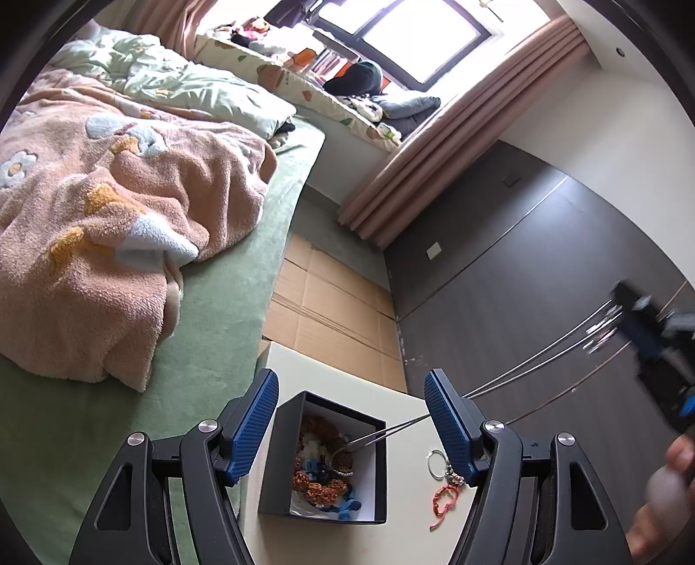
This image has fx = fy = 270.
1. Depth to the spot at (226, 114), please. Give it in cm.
Around 47.9 cm.
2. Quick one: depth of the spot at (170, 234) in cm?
Around 20.9 cm.
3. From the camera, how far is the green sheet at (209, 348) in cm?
Around 24.9 cm.
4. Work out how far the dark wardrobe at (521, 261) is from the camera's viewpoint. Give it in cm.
Around 91.6 cm.
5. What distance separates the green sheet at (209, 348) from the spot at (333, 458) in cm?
Around 17.3 cm.
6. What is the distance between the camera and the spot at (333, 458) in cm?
Around 24.4 cm.
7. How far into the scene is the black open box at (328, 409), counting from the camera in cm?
Around 24.6 cm.
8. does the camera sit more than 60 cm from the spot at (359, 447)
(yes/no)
No.
